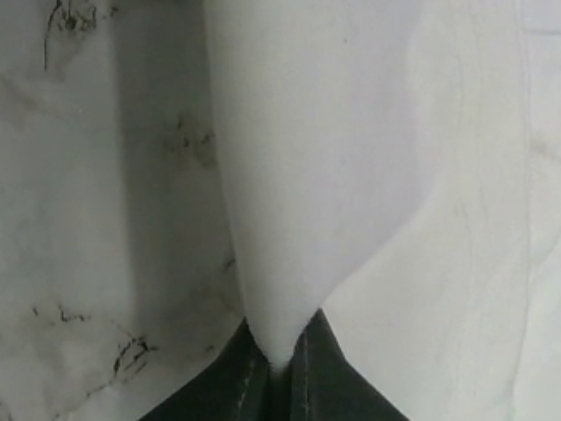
Operator: The point at (482, 164) is how far from the camera? Round it.
Robot: Roughly 0.20 meters
Operator: How far are the point at (247, 188) and the point at (482, 164) from each other? Round it.
Robot: Roughly 0.07 meters
Operator: When you look at this picture and think about how far things are from the camera, which would you say is nearer, the point at (102, 183) or the point at (462, 260)?
Robot: The point at (102, 183)
Operator: depth from camera for the point at (247, 188)
Round it.
Robot: Roughly 0.19 meters
Operator: what depth is the point at (220, 129) at
Round it.
Robot: Roughly 0.19 meters
